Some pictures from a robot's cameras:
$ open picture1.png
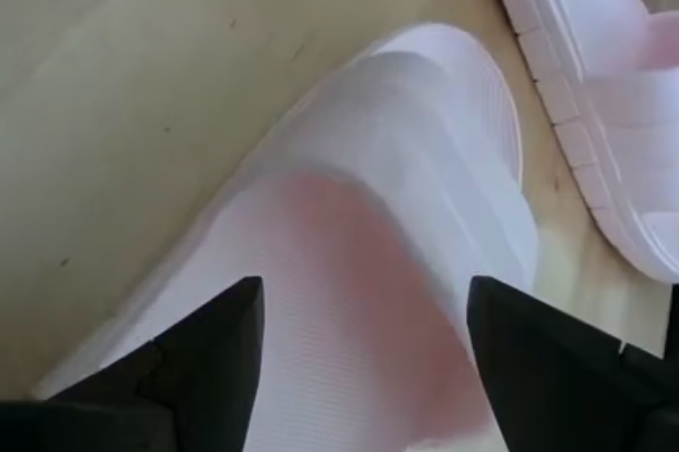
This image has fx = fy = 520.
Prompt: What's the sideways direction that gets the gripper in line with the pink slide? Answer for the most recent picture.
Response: Right.

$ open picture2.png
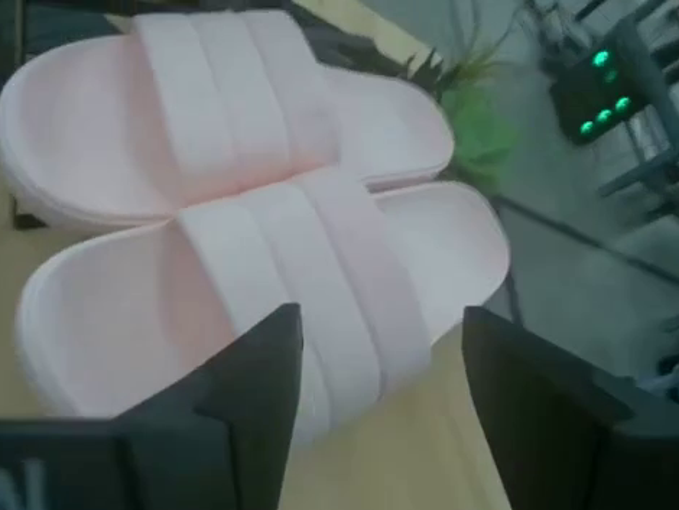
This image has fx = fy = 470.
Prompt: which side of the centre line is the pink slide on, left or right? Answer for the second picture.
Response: Left.

